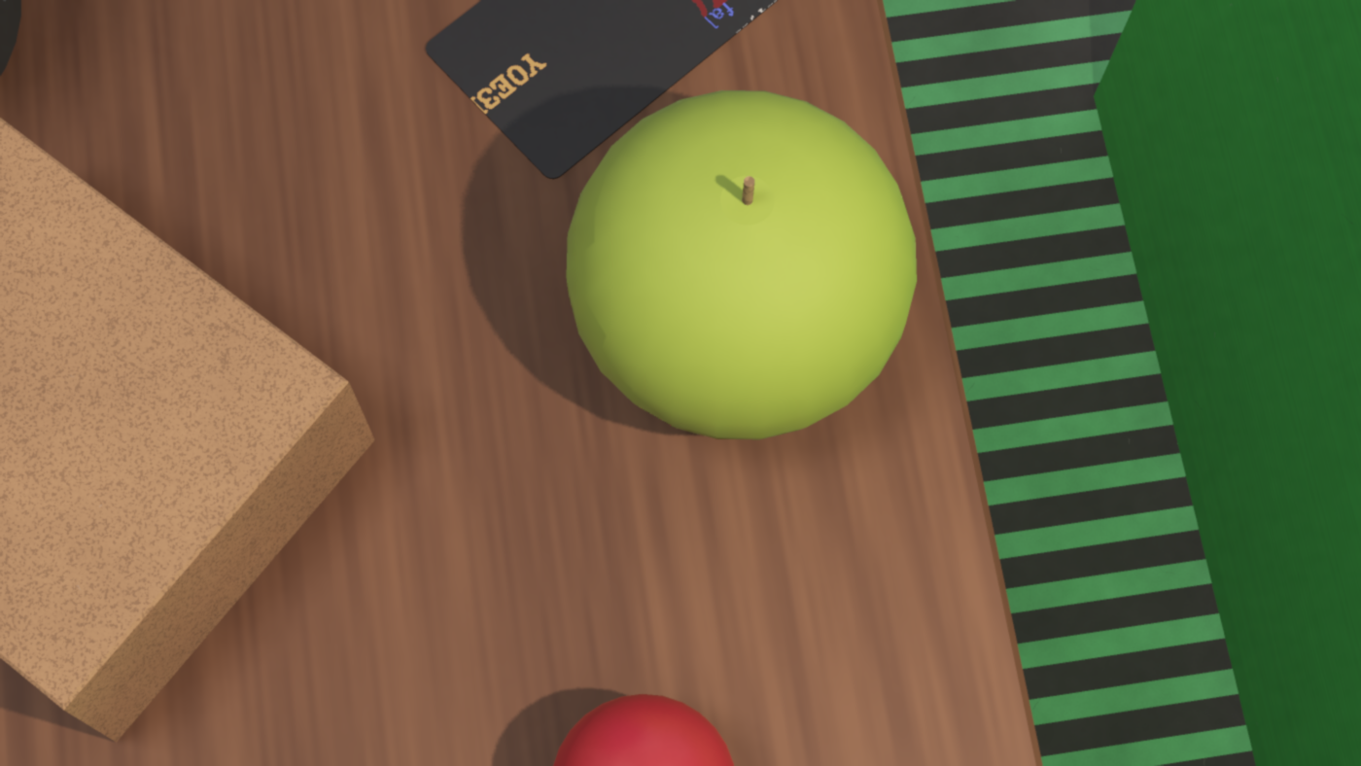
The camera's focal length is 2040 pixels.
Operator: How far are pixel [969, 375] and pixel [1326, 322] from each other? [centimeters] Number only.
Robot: 32.4
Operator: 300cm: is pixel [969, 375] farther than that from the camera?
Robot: Nope
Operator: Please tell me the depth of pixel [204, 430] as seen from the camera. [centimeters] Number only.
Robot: 46.8
